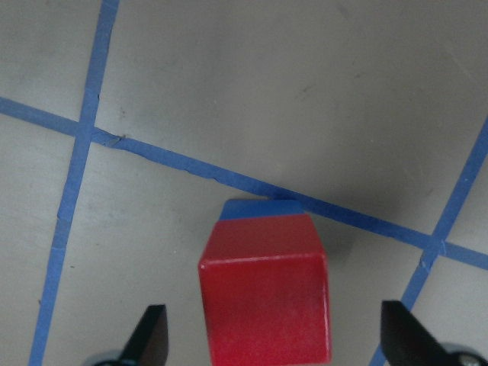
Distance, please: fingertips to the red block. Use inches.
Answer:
about 1.4 inches
